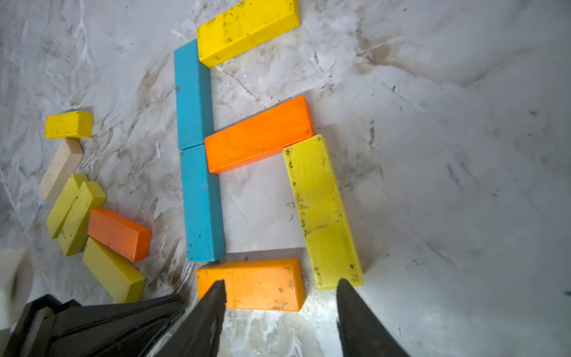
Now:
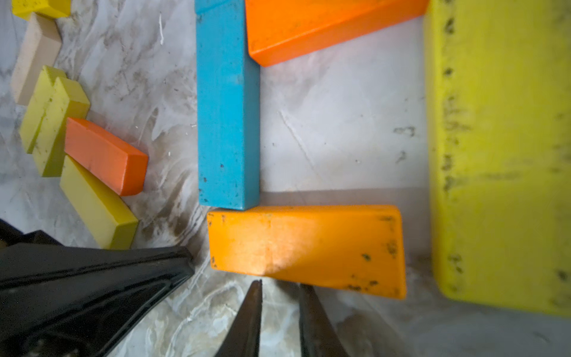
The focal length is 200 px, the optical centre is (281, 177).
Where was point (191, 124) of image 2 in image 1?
[180, 207]
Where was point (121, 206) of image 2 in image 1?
[132, 269]
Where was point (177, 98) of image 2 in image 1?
[170, 191]
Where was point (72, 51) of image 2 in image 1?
[91, 160]
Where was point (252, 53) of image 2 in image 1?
[211, 171]
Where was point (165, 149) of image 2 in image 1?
[163, 224]
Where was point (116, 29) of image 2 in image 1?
[126, 147]
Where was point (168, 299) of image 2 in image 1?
[167, 333]
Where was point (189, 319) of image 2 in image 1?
hidden
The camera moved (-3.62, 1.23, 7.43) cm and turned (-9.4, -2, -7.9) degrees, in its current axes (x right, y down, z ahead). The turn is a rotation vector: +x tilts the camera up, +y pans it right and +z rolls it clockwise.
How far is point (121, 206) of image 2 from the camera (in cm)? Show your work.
In image 1: (132, 269)
Lens distortion: small, but non-square pixels can throw off triangulation
Depth ≈ 15.2 cm
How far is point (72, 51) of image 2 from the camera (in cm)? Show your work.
In image 1: (91, 160)
Lens distortion: small, but non-square pixels can throw off triangulation
Depth ≈ 18.4 cm
